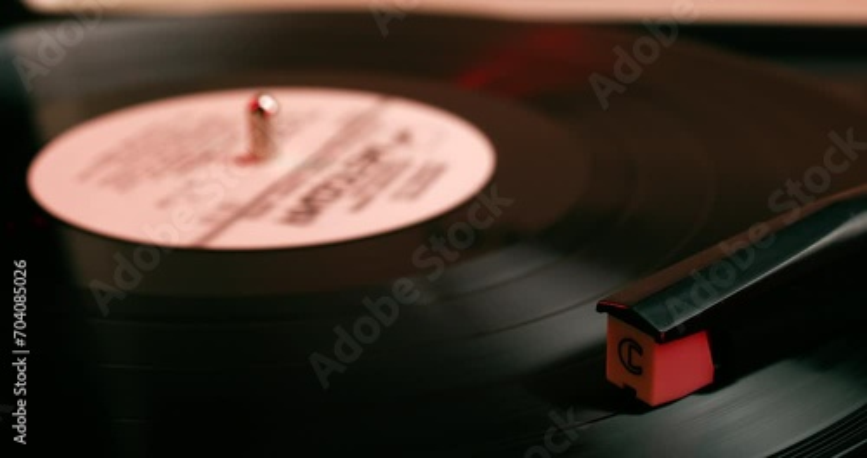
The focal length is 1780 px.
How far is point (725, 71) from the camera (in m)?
0.421
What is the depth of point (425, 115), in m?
0.414
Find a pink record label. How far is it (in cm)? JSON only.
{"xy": [271, 195], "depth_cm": 36.9}
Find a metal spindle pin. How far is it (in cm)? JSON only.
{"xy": [262, 125], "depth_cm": 38.3}
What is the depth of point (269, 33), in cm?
46.6
